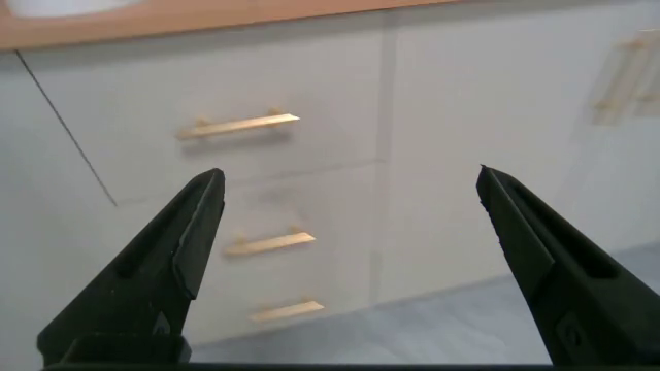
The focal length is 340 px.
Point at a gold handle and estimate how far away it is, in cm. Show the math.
Pixel: (243, 247)
Opposite edges: (225, 249), (313, 238)
Size in the image = sqrt((313 - 225)**2 + (249 - 238)**2) = 89 px
True size ~ 14.6 cm
Distance = focal length * true size / size in the image = 340 * 14.6 / 89 = 55.8 cm
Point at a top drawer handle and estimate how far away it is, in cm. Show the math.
Pixel: (207, 129)
Opposite edges: (179, 132), (292, 114)
Size in the image = sqrt((292 - 179)**2 + (132 - 114)**2) = 114 px
True size ~ 14.2 cm
Distance = focal length * true size / size in the image = 340 * 14.2 / 114 = 42.4 cm
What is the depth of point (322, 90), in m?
0.419
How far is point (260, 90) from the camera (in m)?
0.401
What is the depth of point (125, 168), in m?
0.430
